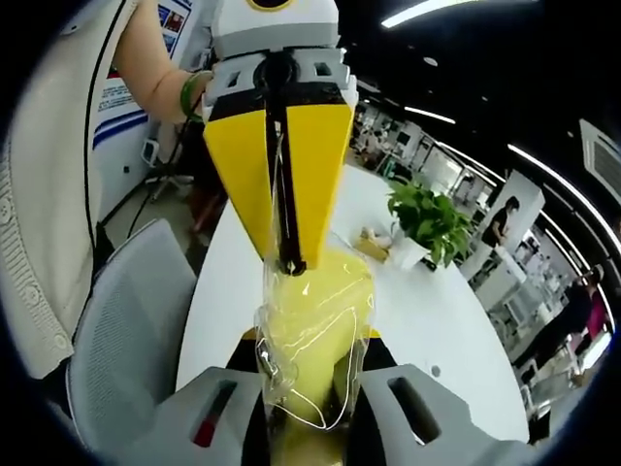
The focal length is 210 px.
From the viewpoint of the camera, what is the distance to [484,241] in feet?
6.627

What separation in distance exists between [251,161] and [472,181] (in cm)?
594.4

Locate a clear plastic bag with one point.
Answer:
(291, 383)

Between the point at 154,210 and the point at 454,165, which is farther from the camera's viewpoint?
the point at 454,165

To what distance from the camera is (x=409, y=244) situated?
65.3 centimetres

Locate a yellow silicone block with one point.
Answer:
(312,320)

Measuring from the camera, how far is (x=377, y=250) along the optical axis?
2.241 feet

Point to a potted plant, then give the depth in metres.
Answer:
[427, 221], 0.551 metres

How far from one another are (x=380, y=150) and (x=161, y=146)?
4.918 meters

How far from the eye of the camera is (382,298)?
559 millimetres

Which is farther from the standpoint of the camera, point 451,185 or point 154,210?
point 451,185

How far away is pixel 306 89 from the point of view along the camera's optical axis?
0.076 meters

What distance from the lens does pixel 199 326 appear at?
0.311 metres

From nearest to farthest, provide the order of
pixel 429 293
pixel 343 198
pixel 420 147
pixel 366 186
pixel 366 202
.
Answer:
pixel 429 293
pixel 343 198
pixel 366 202
pixel 366 186
pixel 420 147

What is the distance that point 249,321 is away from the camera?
0.367 m

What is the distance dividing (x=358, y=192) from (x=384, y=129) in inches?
195.58

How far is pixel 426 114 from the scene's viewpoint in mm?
4219

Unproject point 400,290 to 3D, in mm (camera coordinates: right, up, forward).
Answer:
(292, -203, 614)

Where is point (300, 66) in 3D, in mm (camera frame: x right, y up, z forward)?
(-6, 86, 83)

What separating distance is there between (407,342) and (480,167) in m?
5.648
